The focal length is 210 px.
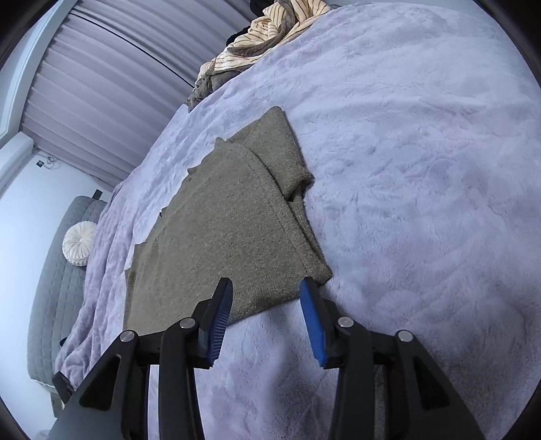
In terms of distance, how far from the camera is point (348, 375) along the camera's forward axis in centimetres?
4.9

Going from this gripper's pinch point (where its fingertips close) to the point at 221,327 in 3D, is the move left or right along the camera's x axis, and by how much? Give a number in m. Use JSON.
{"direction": "left", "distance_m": 0.022}

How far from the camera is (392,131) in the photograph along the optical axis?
0.118 metres

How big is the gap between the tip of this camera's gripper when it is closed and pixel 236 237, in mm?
68

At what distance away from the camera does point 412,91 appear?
0.355 feet

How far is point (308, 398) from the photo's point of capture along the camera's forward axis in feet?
0.276

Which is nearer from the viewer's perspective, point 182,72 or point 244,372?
point 244,372

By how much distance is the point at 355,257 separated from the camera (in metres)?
0.109

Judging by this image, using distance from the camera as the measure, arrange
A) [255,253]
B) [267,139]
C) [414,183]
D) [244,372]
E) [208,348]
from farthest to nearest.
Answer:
[267,139], [255,253], [244,372], [414,183], [208,348]

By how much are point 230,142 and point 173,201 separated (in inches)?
6.49

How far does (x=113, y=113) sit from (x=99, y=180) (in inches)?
35.41

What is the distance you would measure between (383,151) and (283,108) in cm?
17.5

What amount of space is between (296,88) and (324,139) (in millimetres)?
132

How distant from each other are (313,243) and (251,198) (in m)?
0.084

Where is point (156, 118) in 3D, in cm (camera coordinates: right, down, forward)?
(-97.7, -100.1, 147.9)

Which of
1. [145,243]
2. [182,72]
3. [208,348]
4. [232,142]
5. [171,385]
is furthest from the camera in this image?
[182,72]

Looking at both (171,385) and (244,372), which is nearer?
(171,385)

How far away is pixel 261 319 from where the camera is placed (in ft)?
0.444

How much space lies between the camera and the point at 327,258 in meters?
0.123

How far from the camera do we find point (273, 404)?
0.094m

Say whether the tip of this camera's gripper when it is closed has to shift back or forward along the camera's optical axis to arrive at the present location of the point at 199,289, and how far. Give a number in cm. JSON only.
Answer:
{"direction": "forward", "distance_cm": 5.8}

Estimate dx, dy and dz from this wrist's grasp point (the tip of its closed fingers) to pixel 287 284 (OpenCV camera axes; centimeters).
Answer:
(1.3, -0.2, 0.0)

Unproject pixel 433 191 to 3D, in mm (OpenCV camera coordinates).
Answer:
(94, -22, 87)

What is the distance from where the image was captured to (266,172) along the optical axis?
193mm

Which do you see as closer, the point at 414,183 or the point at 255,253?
the point at 414,183

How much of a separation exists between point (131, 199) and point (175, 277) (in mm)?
1018

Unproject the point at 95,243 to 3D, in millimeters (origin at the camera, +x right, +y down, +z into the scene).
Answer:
(-1107, 82, 1015)
